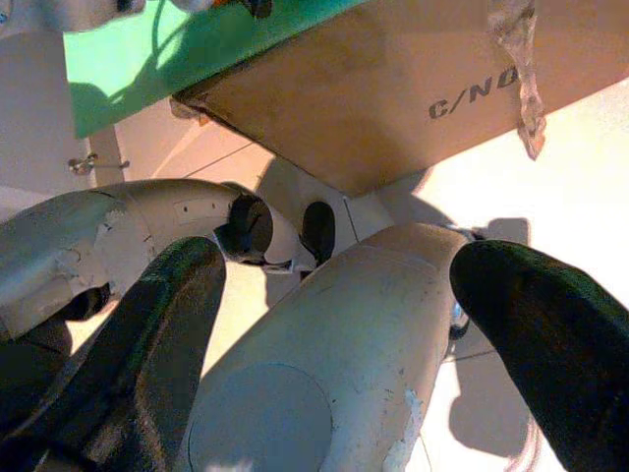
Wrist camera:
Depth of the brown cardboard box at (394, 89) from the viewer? About 15.1 in
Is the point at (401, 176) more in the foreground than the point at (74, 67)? No
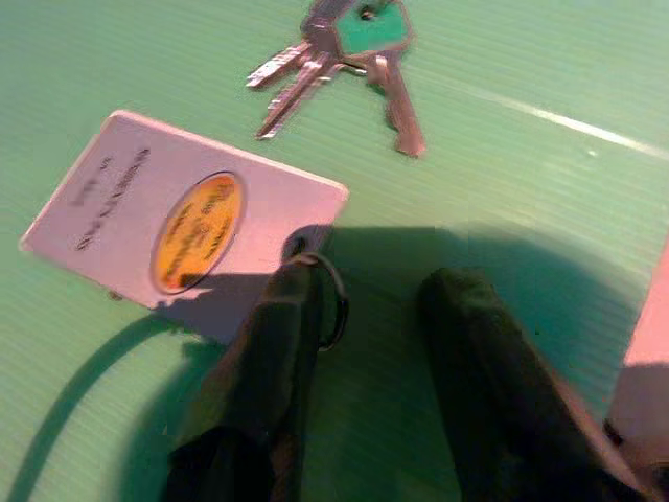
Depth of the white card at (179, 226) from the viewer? About 4.7 in
